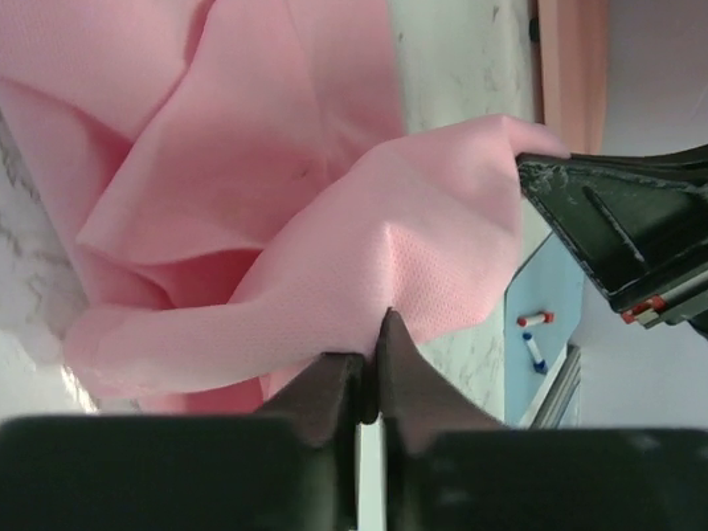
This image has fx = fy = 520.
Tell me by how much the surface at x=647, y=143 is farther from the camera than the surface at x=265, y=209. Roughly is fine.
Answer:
43 centimetres
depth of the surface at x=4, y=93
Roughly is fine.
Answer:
15 centimetres
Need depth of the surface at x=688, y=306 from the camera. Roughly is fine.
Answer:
23 centimetres
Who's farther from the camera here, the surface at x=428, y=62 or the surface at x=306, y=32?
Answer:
The surface at x=428, y=62
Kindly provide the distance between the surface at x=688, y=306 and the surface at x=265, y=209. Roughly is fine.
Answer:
19 centimetres
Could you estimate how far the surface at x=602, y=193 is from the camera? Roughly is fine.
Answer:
23 centimetres
